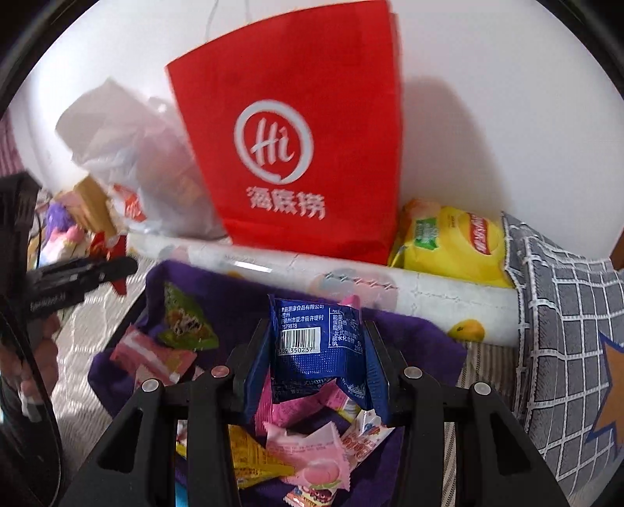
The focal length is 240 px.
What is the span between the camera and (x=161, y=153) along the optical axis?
254 millimetres

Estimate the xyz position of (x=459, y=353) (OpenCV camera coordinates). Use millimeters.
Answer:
(125, 76, 173)

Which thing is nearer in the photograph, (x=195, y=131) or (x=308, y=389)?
(x=308, y=389)

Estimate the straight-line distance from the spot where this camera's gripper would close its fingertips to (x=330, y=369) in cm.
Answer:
3.8

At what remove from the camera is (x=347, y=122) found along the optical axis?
0.501 feet

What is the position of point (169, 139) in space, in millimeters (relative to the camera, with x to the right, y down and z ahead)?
(-209, -179, 260)

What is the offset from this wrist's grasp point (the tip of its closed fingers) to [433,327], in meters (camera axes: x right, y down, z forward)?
(0.099, 0.016, 0.054)

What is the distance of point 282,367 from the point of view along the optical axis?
95 millimetres

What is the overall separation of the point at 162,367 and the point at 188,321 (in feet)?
0.185

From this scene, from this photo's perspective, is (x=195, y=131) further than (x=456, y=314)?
Yes

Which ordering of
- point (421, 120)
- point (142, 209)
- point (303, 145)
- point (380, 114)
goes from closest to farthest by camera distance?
point (380, 114) → point (303, 145) → point (421, 120) → point (142, 209)

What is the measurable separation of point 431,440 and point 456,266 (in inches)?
8.49

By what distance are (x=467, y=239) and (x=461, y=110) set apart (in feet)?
0.511

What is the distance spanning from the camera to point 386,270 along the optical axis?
22.0 centimetres

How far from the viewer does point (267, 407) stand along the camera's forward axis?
0.517 ft

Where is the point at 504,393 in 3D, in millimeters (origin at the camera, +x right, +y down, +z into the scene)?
(184, 125, 156)

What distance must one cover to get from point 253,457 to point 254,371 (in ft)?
0.299

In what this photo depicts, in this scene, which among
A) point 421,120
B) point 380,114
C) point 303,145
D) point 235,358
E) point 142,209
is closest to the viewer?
point 235,358

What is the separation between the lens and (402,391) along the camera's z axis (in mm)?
67

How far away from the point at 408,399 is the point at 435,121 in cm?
29.3

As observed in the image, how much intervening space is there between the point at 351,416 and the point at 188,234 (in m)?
0.320

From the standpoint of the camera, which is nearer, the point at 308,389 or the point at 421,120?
the point at 308,389

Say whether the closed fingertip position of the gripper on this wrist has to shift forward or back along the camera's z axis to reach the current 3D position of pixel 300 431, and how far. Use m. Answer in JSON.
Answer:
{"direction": "forward", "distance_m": 0.019}

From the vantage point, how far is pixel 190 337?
21.9 cm

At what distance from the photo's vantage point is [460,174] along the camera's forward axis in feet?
0.848

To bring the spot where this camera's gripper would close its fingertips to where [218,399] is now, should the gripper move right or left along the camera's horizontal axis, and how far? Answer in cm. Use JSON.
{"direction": "left", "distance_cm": 3.1}

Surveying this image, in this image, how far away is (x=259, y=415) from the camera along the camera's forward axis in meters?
0.156
